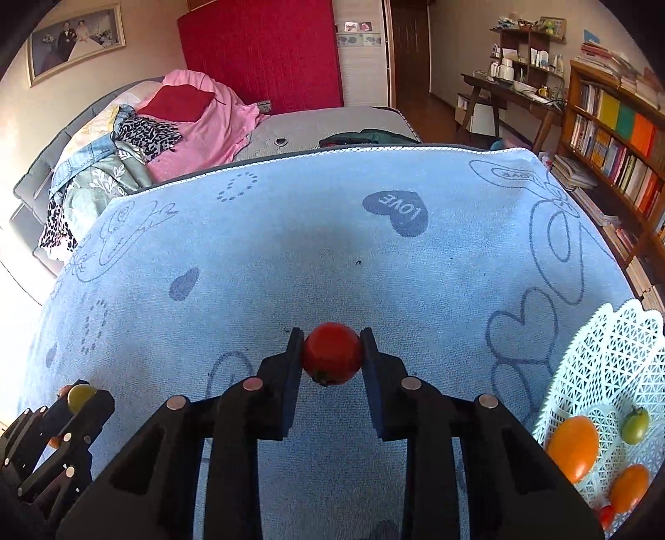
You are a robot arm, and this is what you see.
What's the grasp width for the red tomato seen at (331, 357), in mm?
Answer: 28 mm
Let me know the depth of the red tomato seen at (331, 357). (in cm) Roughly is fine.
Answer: 11 cm
